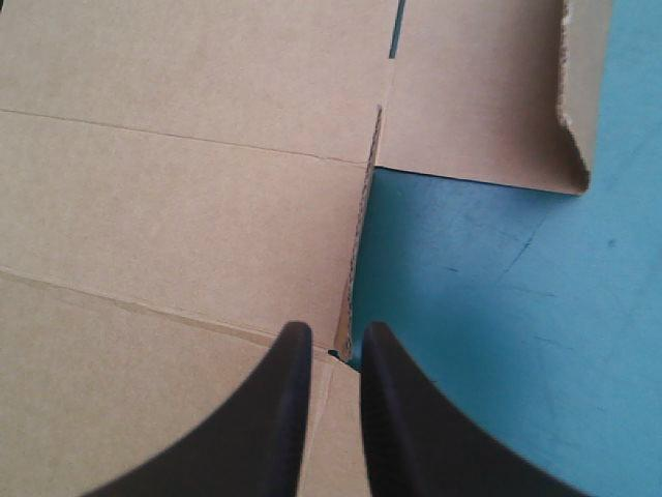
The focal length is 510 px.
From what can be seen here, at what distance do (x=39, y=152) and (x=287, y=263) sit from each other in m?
0.181

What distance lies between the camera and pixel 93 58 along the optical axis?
0.327m

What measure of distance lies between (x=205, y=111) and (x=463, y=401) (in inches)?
8.35

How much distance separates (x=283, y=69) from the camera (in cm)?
29.4

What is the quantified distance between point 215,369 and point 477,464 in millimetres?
231

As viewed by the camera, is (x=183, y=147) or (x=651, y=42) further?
(x=183, y=147)

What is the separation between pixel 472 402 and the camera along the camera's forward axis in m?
0.245

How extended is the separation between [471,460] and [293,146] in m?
0.234

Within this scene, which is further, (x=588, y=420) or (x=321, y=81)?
(x=321, y=81)

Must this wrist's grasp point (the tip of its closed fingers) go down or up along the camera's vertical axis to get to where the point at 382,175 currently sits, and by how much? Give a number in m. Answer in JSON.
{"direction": "up", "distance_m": 0.058}

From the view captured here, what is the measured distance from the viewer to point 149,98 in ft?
1.025

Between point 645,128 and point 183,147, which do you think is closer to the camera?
point 645,128

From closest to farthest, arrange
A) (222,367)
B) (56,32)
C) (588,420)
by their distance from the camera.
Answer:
1. (588,420)
2. (222,367)
3. (56,32)

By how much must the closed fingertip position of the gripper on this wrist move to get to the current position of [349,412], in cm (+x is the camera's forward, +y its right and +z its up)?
(13.5, 0.8, -6.2)

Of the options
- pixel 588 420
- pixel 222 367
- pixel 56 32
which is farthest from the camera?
pixel 56 32

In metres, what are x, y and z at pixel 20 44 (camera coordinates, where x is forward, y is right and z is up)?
(0.344, -0.207, 0.120)

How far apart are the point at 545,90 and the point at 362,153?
0.097m

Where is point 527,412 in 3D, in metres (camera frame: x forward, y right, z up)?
(0.239, 0.091, -0.087)

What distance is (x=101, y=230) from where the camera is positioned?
0.307 m

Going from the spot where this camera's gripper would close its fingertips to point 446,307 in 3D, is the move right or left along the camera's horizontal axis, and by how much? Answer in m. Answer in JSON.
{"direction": "right", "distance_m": 0.056}

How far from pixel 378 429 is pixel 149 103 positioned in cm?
27.3

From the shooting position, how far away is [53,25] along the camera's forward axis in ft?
1.113

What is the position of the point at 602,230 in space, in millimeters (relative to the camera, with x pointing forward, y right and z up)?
(243, 128, -3)

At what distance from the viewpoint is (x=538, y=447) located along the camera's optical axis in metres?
0.236

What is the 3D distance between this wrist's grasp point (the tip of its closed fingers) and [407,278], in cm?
14.4

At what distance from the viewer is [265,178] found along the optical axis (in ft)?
0.941

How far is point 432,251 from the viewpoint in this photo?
0.260m
